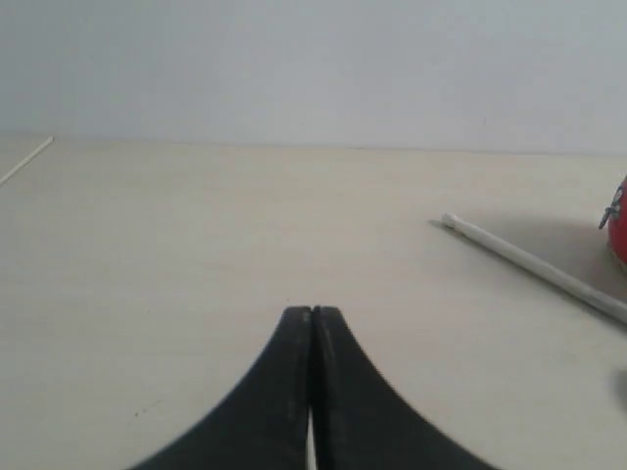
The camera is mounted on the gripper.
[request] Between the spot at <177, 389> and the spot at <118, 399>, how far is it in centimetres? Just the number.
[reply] 3.9
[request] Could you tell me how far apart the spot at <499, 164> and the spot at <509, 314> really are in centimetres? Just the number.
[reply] 30.6
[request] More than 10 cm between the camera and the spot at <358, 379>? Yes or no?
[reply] No.
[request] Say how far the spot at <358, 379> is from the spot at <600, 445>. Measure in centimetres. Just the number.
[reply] 30.5
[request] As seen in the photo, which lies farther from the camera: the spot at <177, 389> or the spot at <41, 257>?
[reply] spot at <41, 257>
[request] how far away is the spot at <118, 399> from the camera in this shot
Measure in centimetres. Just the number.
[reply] 32.6
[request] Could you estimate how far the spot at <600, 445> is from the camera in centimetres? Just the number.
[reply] 30.5
